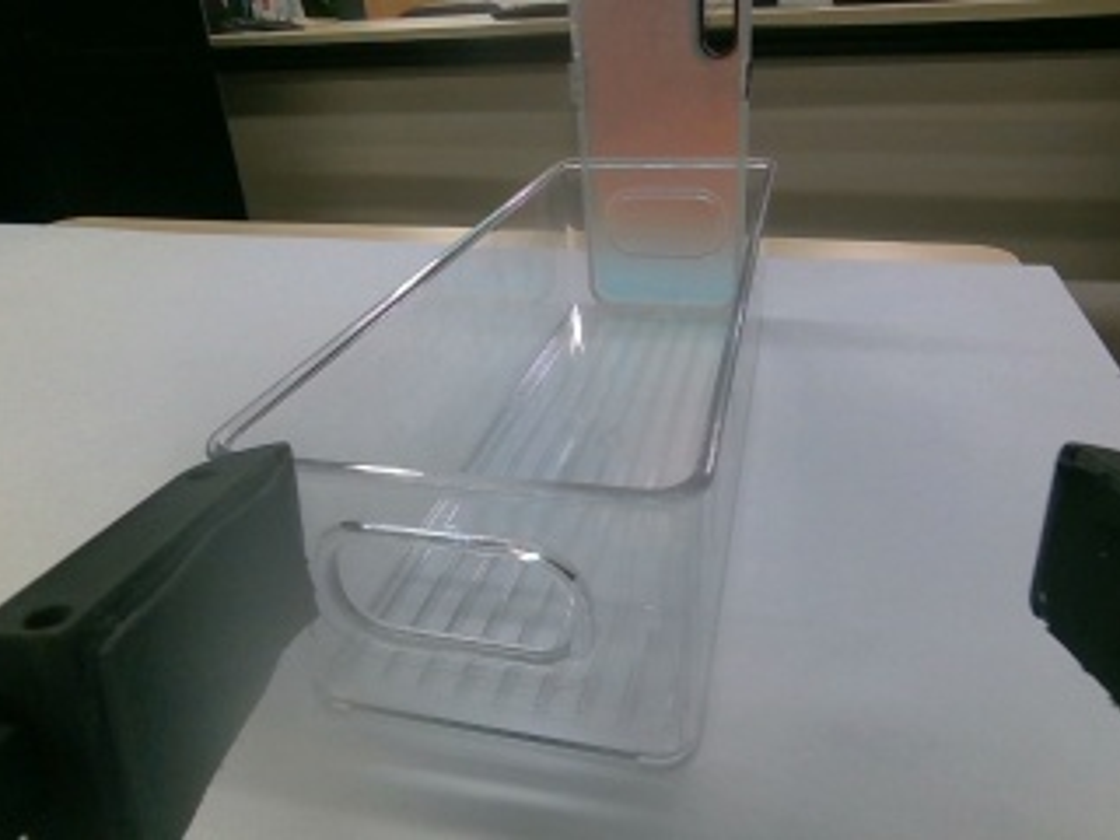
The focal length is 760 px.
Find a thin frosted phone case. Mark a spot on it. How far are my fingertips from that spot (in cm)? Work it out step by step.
Where the fingertips would meet: at (657, 463), depth ≈ 11.2 cm
Thin frosted phone case: at (656, 47), depth ≈ 31.3 cm
Forward = object depth − fingertip depth = 31.3 − 11.2 = 20.1 cm
Right of the fingertips ≈ 1.6 cm
Down from the fingertips ≈ -16.0 cm
Straight-line distance = √(forward² + right² + down²) = √(20.1² + 1.6² + (-16.0)²) = 25.7 cm
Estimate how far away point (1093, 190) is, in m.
1.375
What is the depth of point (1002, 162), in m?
1.382
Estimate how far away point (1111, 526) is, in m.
0.079
